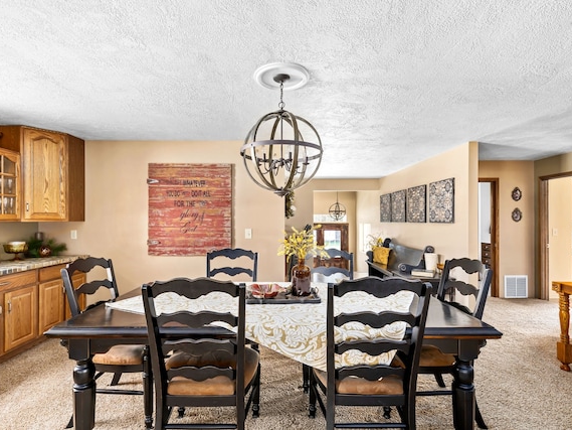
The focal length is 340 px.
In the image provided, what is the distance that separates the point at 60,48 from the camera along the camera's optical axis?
6.11 feet

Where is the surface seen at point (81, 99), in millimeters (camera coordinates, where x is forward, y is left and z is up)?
(2647, 1610, 912)

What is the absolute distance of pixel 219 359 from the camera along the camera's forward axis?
1.94 metres

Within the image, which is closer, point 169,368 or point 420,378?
point 169,368

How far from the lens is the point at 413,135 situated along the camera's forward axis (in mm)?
3810

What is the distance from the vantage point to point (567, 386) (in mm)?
2637

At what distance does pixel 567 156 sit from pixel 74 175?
6627mm

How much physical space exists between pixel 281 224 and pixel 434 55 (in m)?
2.53

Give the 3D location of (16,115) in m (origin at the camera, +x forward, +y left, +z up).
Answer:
(3.04, 2.45, 0.90)

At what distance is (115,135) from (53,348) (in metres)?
2.29

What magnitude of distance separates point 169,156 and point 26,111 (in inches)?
55.9

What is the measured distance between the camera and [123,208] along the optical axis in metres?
4.02

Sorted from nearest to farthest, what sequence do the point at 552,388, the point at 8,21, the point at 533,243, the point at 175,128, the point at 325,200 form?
1. the point at 8,21
2. the point at 552,388
3. the point at 175,128
4. the point at 533,243
5. the point at 325,200

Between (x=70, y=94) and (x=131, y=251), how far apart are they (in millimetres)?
2012

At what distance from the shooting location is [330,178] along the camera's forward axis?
7778 mm

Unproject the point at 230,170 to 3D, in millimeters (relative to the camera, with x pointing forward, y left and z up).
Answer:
(4028, 663, 529)

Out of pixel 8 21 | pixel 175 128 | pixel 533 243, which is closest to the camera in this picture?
pixel 8 21

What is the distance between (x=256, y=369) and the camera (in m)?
2.00

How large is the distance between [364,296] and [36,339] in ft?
10.8

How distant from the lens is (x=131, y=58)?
6.52ft

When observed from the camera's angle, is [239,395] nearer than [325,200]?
Yes

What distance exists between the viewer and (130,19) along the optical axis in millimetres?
1604
